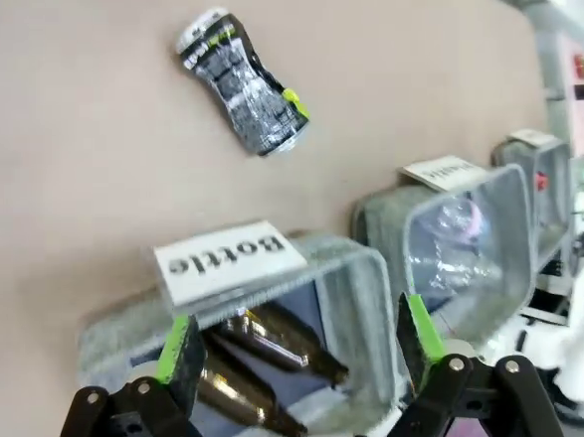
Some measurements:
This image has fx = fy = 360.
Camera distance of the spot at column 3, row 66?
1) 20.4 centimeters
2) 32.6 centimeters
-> 1) 20.4 centimeters
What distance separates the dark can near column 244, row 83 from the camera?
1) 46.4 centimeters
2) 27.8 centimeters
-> 2) 27.8 centimeters
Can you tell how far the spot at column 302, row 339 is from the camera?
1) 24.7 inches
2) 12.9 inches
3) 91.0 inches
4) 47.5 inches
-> 2) 12.9 inches
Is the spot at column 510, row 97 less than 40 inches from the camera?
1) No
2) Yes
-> 2) Yes
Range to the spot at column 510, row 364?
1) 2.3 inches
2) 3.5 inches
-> 2) 3.5 inches
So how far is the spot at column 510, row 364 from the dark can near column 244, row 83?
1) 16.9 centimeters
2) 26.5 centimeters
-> 2) 26.5 centimeters
